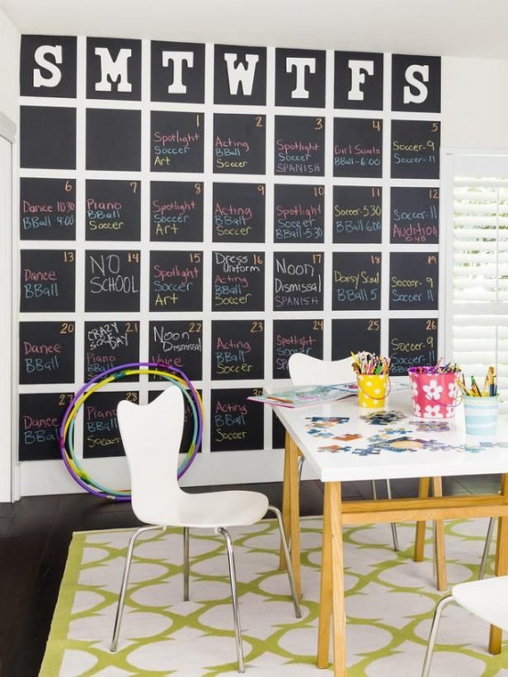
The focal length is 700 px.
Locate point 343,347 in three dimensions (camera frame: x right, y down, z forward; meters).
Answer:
(0.54, 0.05, 4.26)

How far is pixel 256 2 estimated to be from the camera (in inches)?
136

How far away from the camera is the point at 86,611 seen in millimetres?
2539

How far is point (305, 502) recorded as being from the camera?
12.5 feet

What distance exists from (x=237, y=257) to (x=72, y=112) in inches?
48.2

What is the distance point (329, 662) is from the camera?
2.19m

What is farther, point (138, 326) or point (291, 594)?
point (138, 326)

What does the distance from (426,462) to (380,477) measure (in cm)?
13

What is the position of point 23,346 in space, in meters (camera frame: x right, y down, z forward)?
(-1.29, 0.04, 3.95)

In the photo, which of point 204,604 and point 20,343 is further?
point 20,343

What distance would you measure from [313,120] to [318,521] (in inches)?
90.3

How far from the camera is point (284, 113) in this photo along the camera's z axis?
4.13m

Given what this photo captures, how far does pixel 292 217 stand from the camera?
4.17m

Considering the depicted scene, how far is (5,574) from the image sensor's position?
9.42ft

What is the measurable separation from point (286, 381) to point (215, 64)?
1883 mm

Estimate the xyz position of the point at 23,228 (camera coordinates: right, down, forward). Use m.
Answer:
(-1.28, -0.61, 3.92)

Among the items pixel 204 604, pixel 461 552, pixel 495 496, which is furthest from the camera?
pixel 461 552

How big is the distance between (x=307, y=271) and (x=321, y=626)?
242cm

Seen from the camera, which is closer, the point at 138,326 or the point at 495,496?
the point at 495,496

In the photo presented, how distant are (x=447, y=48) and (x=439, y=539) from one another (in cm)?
287

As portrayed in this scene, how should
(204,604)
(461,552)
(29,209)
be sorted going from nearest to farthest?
(204,604), (461,552), (29,209)

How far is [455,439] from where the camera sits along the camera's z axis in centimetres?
201

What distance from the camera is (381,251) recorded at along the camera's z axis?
14.0 ft
